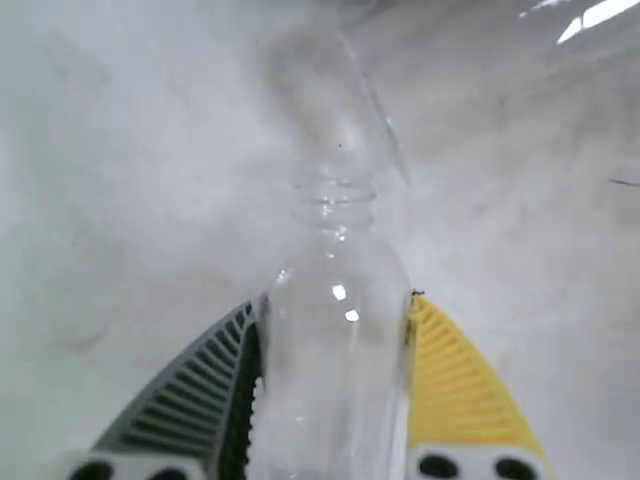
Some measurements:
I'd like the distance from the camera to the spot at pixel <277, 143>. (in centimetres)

It's about 14.8 cm away.

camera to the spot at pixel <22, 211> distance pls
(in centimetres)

Looks like 16.4 cm.

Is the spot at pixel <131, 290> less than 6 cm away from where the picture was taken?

no

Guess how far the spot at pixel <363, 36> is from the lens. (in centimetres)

Around 14.0 cm.

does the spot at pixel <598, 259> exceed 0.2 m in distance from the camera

no

